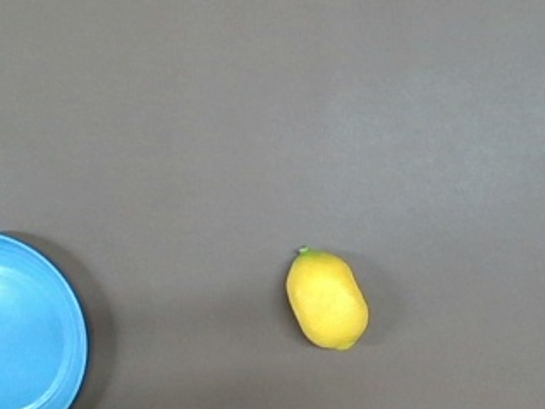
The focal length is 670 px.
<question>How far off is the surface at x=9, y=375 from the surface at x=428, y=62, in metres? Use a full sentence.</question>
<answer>The distance from the surface at x=428, y=62 to the surface at x=9, y=375 is 0.47 metres.</answer>
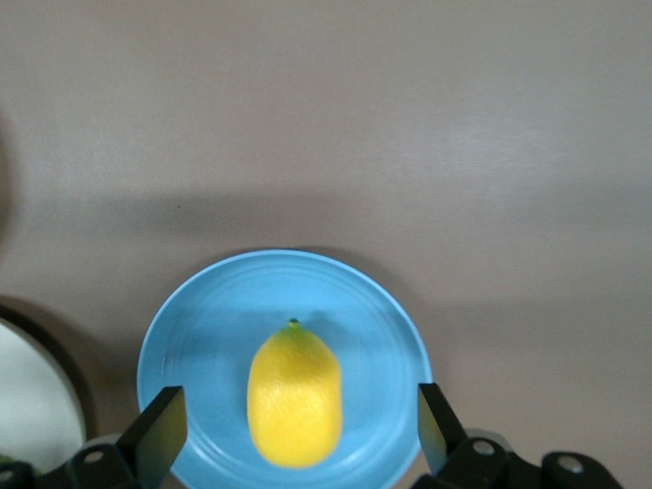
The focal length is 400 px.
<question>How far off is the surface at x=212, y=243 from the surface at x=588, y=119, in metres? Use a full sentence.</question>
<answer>The distance from the surface at x=588, y=119 to the surface at x=212, y=243 is 0.26 metres.</answer>
